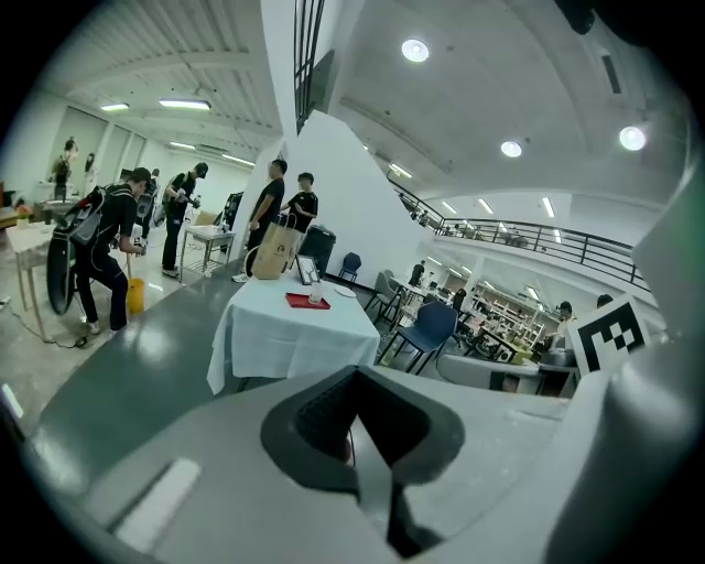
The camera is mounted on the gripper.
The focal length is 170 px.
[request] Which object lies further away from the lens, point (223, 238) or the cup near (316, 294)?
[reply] Point (223, 238).
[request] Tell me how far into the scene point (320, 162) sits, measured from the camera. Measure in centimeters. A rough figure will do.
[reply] 305cm.
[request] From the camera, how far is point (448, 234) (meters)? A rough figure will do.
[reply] 4.99m.
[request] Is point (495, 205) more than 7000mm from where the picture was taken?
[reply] No.
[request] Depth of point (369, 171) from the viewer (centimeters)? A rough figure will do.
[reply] 340cm.
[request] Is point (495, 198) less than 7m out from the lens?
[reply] Yes.
